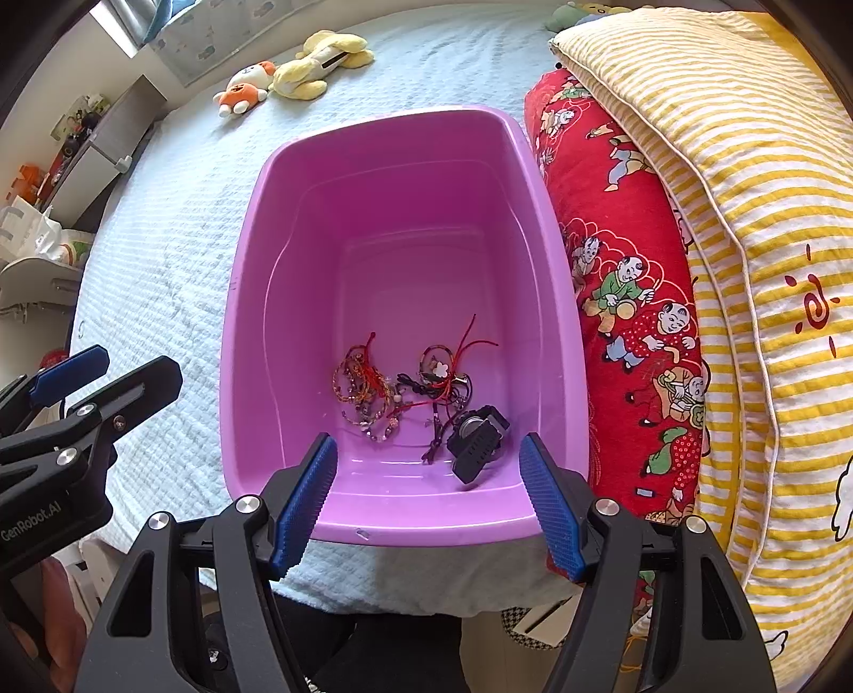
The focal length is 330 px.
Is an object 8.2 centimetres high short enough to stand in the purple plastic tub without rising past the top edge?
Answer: Yes
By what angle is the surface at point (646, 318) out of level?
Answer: 50 degrees
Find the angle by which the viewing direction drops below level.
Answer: 74 degrees
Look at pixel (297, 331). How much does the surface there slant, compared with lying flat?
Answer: 87 degrees
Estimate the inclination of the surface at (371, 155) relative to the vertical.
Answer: 7 degrees
